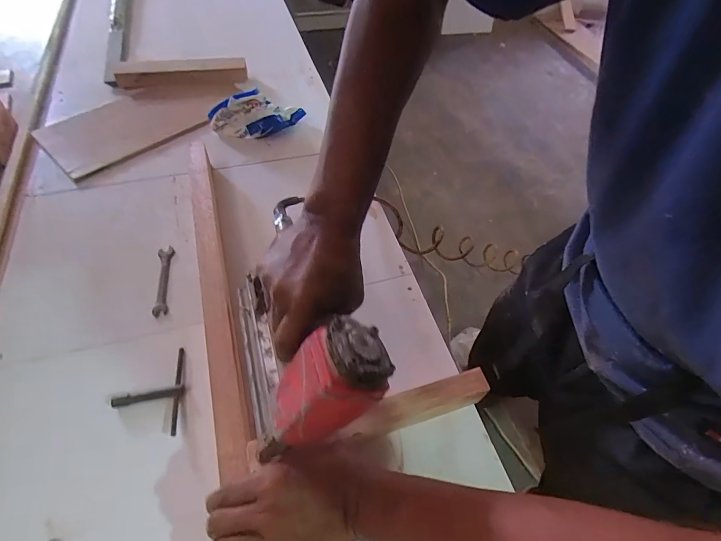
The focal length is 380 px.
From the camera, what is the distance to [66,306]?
54.0 cm

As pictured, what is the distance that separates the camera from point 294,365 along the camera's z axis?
0.307m

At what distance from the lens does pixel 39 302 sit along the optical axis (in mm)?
530

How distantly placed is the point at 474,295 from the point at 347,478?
112.1 cm

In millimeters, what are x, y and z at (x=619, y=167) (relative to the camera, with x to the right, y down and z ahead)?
(177, -70, 261)

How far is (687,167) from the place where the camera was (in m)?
0.214

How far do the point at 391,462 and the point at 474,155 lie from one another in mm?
1824

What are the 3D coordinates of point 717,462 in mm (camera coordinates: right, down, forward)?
(350, 188, 377)

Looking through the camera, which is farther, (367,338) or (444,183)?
(444,183)

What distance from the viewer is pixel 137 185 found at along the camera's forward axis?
0.657 meters

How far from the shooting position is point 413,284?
21.83 inches

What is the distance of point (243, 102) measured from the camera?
708mm

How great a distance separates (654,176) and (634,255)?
6.4 cm

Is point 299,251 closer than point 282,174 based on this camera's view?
Yes

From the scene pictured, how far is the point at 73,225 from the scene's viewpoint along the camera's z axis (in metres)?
0.631

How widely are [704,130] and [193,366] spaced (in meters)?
0.493

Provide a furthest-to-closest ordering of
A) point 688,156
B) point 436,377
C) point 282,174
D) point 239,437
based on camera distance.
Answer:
point 282,174, point 436,377, point 239,437, point 688,156

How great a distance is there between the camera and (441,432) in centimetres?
44.2

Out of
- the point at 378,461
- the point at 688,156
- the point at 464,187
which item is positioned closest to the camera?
the point at 688,156

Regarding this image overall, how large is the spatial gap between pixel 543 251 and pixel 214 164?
0.579 m

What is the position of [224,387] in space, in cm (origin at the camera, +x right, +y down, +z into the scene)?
(-14.5, 12.4, 40.9)

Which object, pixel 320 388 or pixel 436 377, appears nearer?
pixel 320 388

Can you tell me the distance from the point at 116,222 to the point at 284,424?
1.736 feet
